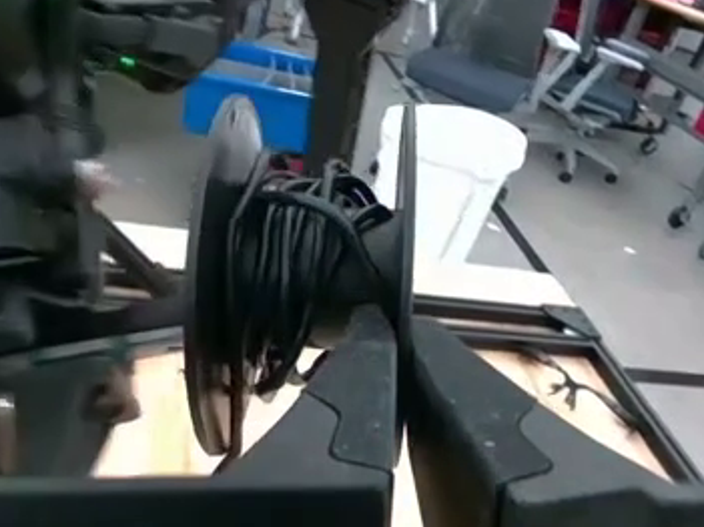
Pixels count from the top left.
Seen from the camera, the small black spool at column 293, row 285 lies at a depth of 0.13 metres.
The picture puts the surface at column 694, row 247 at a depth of 3.28 metres.
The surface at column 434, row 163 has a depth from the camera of 1.81 metres.
